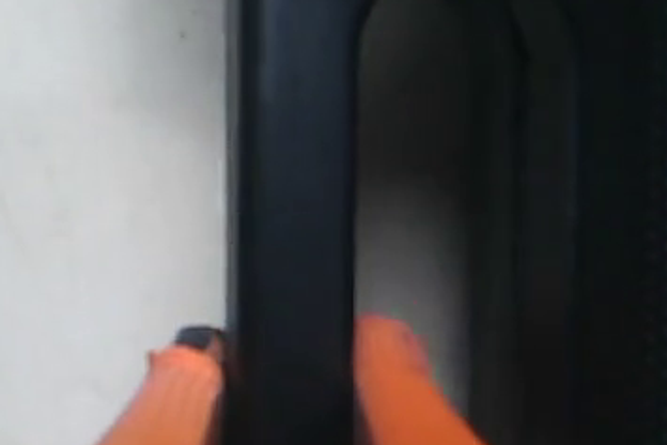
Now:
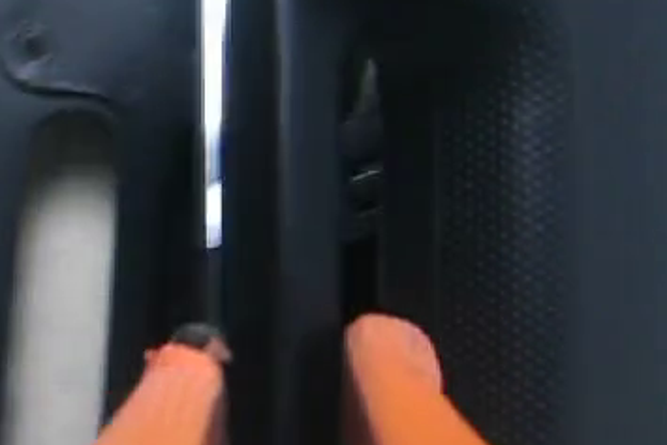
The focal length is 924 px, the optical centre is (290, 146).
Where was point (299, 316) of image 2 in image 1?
moved
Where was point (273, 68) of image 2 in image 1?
moved
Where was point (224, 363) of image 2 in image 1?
on the gripper
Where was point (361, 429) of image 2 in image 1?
on the gripper
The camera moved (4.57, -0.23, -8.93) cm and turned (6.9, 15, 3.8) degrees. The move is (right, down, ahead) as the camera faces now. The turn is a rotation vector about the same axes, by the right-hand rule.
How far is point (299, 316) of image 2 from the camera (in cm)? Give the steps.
Same point in image 1: it moved, so can't triangulate
Depth: about 11.2 cm
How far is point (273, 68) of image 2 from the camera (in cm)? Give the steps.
Same point in image 1: it moved, so can't triangulate
Depth: about 11.5 cm
